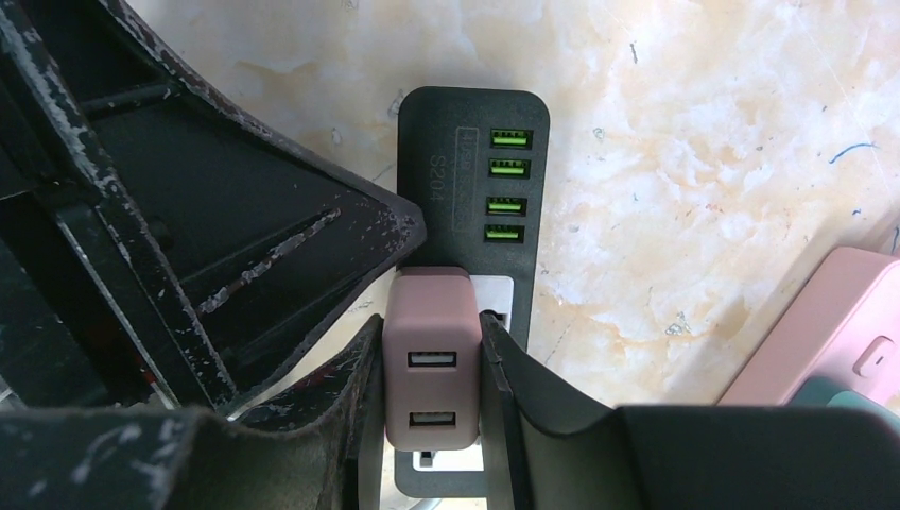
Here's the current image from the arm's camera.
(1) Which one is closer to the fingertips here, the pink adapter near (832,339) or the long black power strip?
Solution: long black power strip
